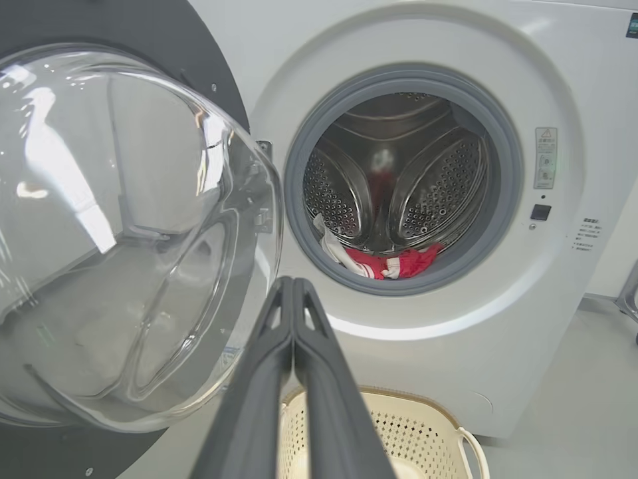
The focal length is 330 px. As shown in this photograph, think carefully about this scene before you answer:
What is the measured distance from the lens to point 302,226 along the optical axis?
0.51 m

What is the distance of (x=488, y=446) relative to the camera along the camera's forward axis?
62.8 cm

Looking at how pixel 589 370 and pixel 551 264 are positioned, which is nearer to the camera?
pixel 551 264

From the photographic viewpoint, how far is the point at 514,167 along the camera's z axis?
0.44m

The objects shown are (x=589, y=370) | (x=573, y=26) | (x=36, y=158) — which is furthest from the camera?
(x=589, y=370)

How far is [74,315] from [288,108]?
0.37 metres

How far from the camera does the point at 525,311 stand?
1.632 ft

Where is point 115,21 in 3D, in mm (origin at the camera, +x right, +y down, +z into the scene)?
(-137, -147, 212)

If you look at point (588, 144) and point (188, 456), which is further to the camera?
point (188, 456)

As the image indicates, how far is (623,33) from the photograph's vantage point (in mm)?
361

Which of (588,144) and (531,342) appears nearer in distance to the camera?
(588,144)

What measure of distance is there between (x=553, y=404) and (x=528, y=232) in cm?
53.7

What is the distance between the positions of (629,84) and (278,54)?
0.41 m

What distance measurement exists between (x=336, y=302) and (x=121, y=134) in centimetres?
42.6

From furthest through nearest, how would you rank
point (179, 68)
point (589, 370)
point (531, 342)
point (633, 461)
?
1. point (589, 370)
2. point (633, 461)
3. point (531, 342)
4. point (179, 68)

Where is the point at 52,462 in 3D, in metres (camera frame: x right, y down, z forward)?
(-0.198, 0.165, 0.213)

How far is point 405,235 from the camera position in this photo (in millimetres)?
853

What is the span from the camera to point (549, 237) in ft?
1.53

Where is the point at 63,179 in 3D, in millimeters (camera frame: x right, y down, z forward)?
(-142, -33, 171)

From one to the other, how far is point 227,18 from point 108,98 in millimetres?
297

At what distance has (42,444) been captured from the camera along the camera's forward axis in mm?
204

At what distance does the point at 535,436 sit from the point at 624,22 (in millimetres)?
714

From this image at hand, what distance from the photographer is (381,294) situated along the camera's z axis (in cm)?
53.8
